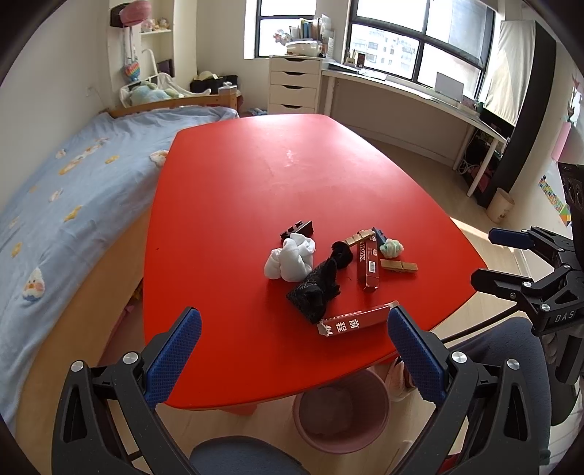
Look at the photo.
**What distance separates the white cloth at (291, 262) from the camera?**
Approximately 22.5 centimeters

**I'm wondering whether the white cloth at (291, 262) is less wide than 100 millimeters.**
Yes

